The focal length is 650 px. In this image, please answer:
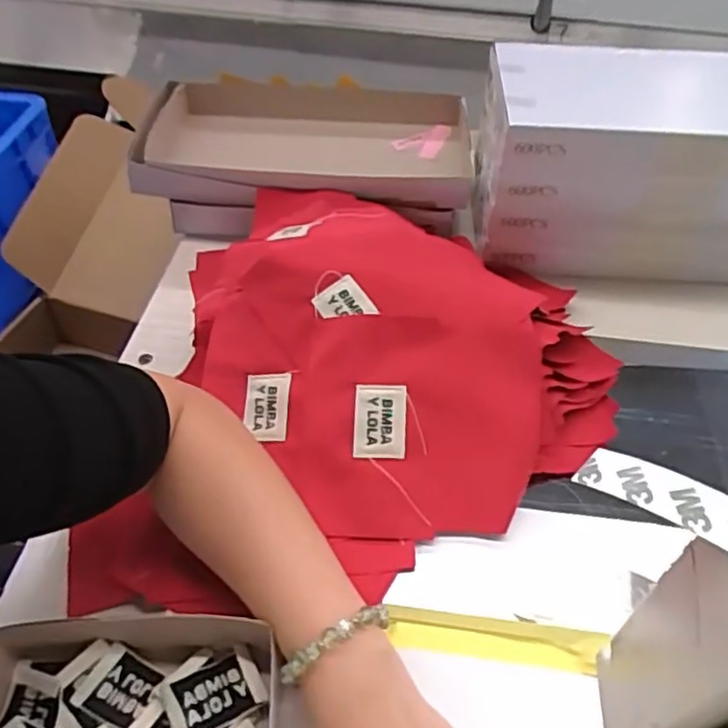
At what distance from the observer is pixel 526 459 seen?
0.447m

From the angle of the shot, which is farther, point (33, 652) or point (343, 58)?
point (343, 58)

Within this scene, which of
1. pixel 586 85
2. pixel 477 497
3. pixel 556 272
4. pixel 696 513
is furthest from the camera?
pixel 556 272

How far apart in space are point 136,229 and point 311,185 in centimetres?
34.1

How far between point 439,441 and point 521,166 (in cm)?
24.4

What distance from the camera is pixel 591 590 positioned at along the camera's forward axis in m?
0.406

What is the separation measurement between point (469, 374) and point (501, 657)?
178 mm

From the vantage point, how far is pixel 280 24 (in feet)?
3.406

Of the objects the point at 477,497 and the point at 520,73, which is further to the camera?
the point at 520,73

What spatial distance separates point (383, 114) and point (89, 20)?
2.186 ft

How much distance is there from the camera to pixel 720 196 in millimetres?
528

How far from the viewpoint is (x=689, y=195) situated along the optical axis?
52.7 cm

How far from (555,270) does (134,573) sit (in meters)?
0.442

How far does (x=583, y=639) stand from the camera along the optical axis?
38.5cm

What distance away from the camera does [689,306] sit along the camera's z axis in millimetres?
594

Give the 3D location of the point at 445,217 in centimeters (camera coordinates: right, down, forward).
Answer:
(7.9, -14.2, 61.9)

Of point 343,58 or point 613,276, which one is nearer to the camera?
point 613,276

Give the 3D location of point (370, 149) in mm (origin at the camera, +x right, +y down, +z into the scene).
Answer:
(7, -238, 706)

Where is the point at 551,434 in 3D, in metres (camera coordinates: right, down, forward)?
(0.134, 0.050, 0.461)

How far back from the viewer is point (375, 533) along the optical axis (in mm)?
422

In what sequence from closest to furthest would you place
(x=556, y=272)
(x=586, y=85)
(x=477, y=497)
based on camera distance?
(x=477, y=497) < (x=586, y=85) < (x=556, y=272)

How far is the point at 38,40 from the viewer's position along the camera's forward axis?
110.5cm

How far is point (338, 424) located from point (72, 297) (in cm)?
52.9
